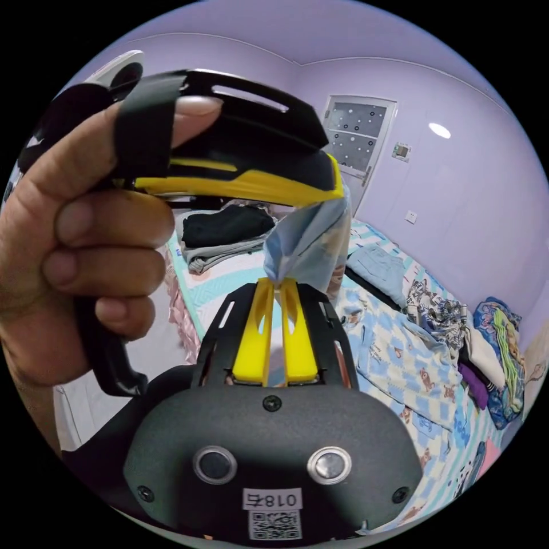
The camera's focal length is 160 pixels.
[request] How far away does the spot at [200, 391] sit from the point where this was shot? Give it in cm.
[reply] About 4.7 centimetres.
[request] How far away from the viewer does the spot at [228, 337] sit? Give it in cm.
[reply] About 7.3 centimetres.
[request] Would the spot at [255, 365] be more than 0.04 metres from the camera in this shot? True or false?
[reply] True.
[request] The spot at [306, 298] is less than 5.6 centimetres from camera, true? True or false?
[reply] False.
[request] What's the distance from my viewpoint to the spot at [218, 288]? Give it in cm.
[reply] About 38.2 centimetres.
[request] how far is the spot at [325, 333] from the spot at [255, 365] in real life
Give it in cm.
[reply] About 3.7 centimetres.
